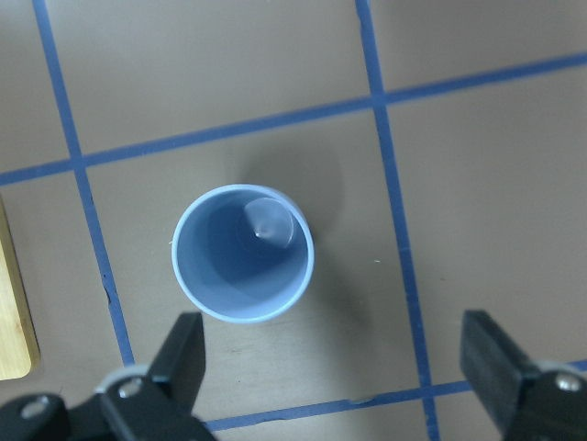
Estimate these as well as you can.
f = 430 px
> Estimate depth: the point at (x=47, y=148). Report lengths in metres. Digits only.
0.341
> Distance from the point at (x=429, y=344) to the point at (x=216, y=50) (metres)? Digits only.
0.285
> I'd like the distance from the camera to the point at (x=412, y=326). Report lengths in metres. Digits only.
0.345
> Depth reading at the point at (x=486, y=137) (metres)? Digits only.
0.324
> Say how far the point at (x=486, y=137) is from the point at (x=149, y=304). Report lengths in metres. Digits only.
0.298
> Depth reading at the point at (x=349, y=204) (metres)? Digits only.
0.335
